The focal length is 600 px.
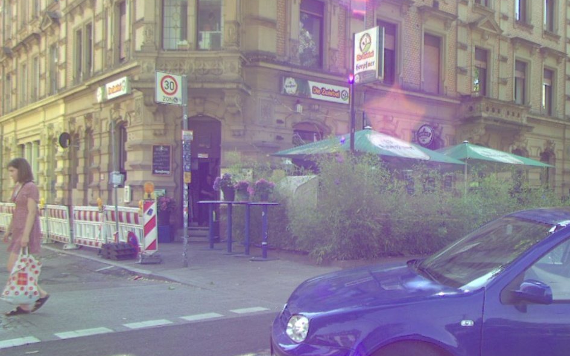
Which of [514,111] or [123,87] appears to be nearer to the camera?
[123,87]

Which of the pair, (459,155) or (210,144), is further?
(210,144)

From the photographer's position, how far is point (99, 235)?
14921 millimetres

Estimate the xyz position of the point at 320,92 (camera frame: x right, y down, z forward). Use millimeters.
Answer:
(1122, -2553, 18603)

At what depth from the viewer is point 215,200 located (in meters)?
15.3

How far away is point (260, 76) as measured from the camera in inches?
689

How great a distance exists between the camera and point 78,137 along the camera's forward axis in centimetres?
2307

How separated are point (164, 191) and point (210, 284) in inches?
332

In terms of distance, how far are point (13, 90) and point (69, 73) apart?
28.2 ft

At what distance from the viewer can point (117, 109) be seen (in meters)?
19.6

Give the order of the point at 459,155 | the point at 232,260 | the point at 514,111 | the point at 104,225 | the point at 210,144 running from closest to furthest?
the point at 232,260
the point at 104,225
the point at 459,155
the point at 210,144
the point at 514,111

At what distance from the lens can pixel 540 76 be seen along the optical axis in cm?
2670

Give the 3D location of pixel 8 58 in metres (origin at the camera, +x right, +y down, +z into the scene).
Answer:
(-14.05, -5.85, 32.00)

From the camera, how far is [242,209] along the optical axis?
14510 millimetres

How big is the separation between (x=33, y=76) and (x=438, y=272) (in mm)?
28446

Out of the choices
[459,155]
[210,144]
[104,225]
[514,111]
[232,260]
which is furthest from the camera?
[514,111]

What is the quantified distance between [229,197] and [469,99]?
40.7 feet

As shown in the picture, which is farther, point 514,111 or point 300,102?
point 514,111

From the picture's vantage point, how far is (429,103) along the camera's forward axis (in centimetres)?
2212

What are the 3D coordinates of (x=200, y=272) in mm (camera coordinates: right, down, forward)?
(-1540, 1668, 11096)

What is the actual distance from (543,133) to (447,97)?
7.42 metres

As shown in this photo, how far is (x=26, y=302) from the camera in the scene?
6.97 meters

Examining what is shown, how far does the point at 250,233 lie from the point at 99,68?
952 centimetres
